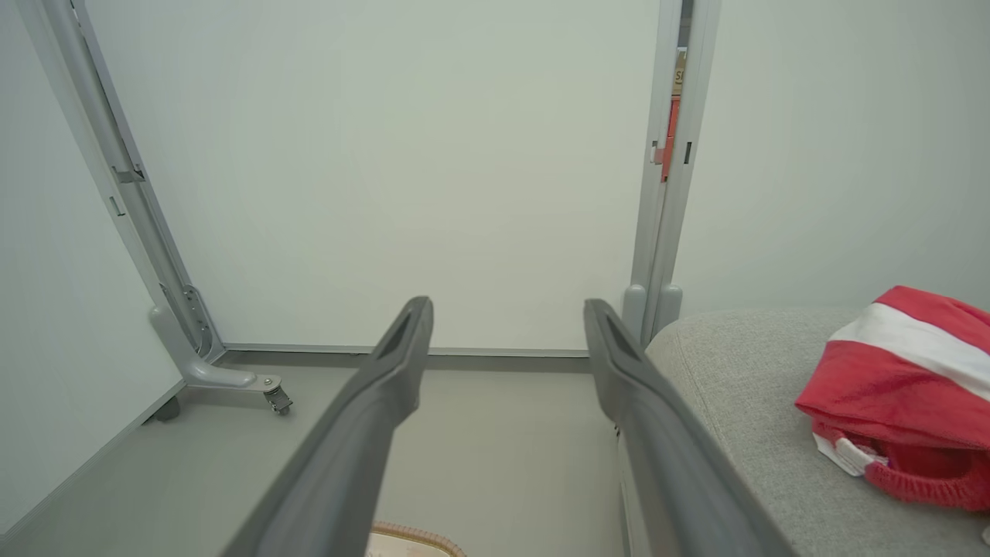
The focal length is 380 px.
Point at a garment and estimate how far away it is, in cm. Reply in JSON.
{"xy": [895, 397], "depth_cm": 21.5}
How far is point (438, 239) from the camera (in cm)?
73.1
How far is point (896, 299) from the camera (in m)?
0.244
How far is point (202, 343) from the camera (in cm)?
86.5
